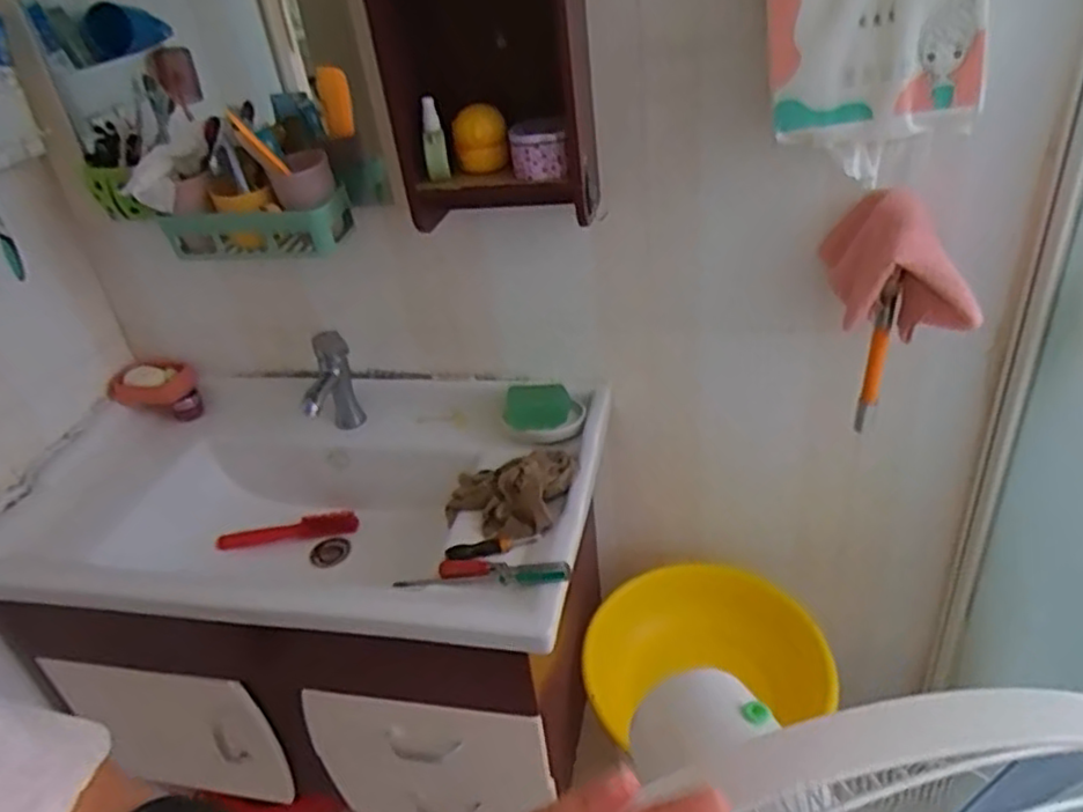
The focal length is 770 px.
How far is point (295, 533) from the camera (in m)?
1.202
